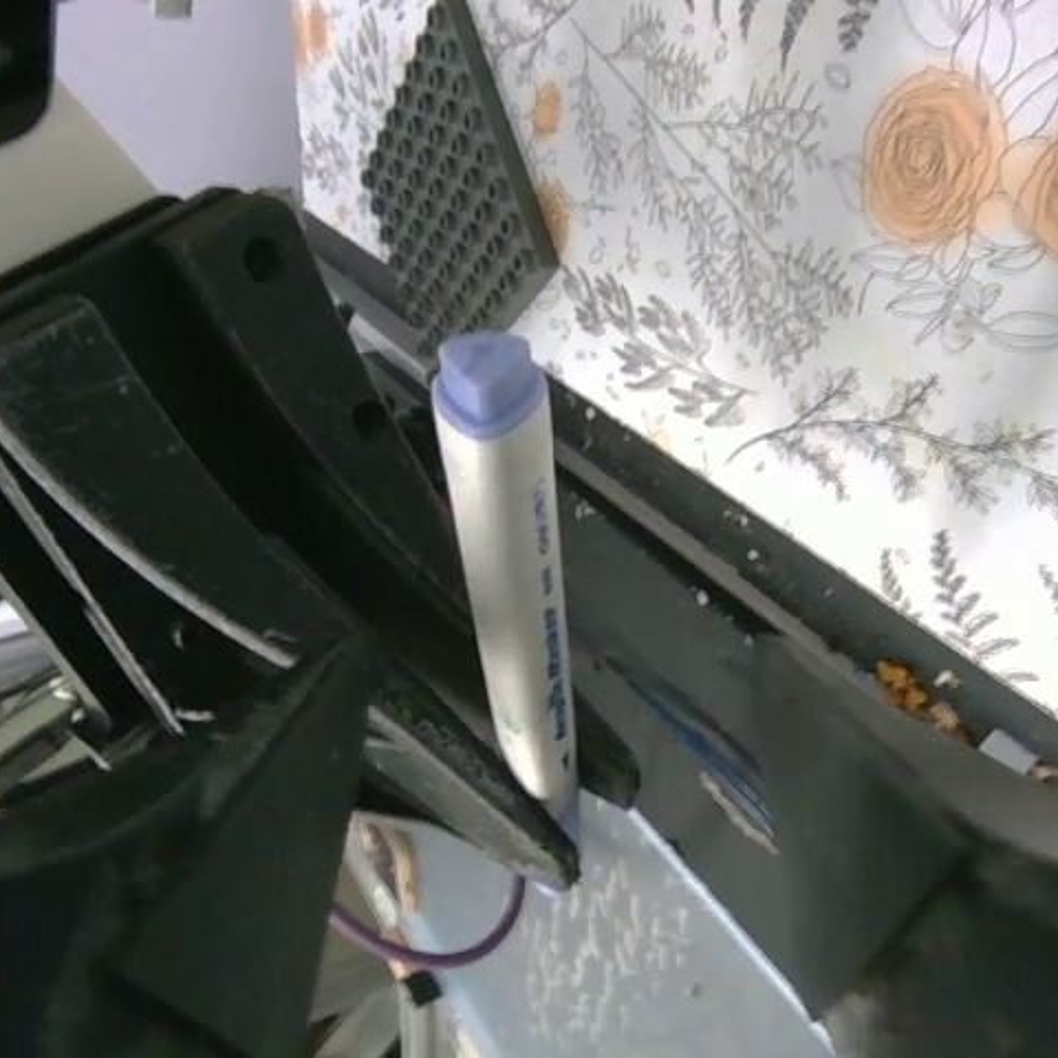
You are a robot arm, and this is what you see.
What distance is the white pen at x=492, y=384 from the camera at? The white pen at x=492, y=384 appears at a camera distance of 10.2 cm.
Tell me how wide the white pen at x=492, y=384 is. The breadth of the white pen at x=492, y=384 is about 1.2 cm.
